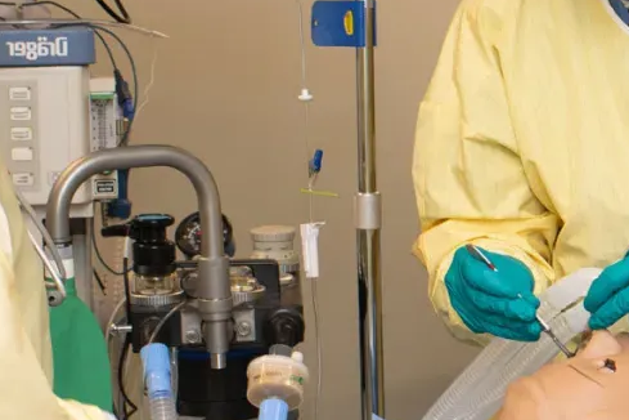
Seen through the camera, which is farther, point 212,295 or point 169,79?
point 169,79

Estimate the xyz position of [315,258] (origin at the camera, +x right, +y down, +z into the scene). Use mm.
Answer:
(3, 83, 2169)

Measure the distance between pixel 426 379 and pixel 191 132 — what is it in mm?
907

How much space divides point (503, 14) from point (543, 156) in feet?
0.70

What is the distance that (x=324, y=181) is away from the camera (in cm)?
326

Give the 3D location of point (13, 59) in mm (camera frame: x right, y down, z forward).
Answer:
(-459, -230, 1952)

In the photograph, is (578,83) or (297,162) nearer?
(578,83)

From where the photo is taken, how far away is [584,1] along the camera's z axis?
171 cm

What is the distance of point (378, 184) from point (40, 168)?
144cm

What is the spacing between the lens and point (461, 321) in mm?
1646

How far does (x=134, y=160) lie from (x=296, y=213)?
149cm

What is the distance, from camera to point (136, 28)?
226 cm

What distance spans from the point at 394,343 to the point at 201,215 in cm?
162

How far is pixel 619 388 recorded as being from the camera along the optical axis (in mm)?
1406

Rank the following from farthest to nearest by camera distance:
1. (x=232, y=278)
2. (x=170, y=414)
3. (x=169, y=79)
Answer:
(x=169, y=79) > (x=232, y=278) > (x=170, y=414)

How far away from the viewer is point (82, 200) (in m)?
1.99

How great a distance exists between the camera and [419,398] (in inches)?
133

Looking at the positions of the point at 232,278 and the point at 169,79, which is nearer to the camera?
the point at 232,278

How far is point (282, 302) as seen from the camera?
1909mm

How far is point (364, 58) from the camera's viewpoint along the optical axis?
2.21 m

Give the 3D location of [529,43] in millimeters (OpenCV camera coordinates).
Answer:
(299, -233, 1726)

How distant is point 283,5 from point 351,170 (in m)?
0.46

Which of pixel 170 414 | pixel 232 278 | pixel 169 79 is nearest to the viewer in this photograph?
pixel 170 414
